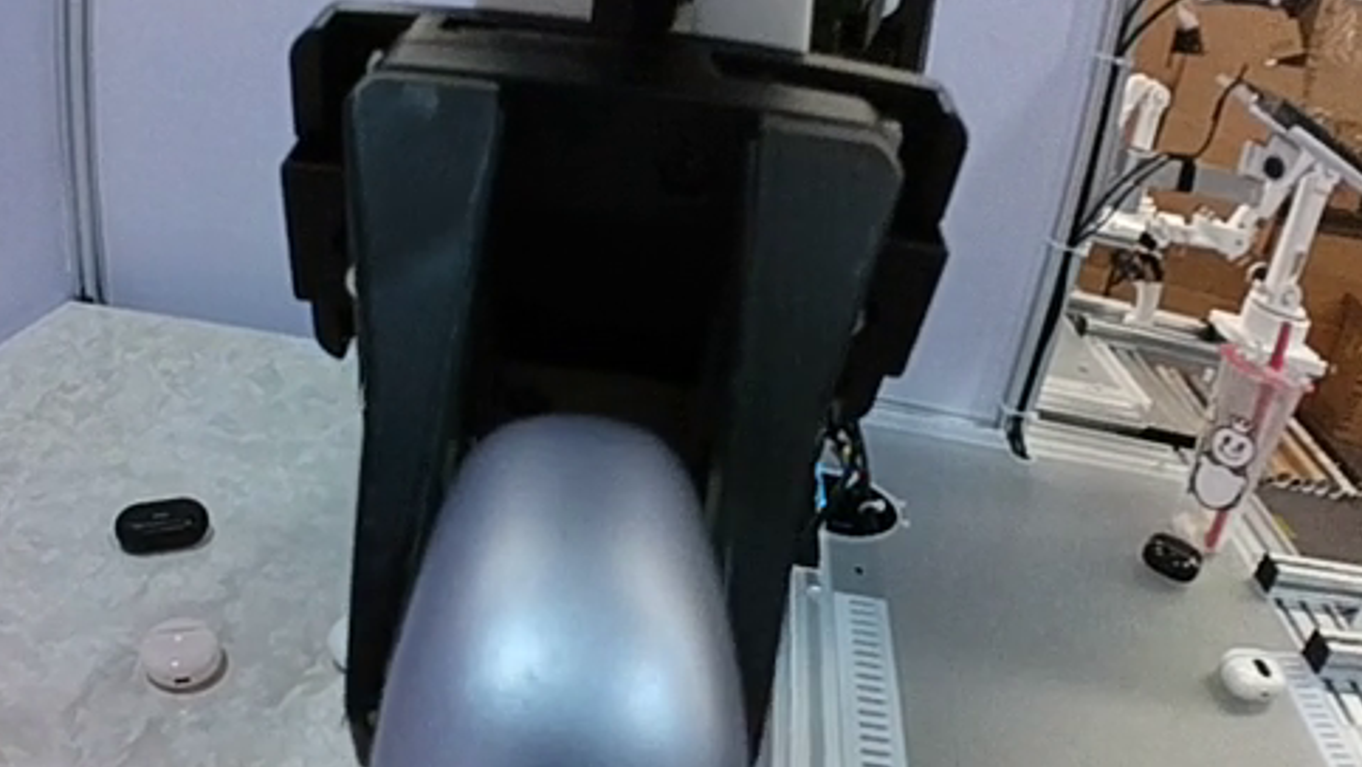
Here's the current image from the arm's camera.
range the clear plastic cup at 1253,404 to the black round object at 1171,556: 146 mm
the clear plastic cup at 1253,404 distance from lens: 679 mm
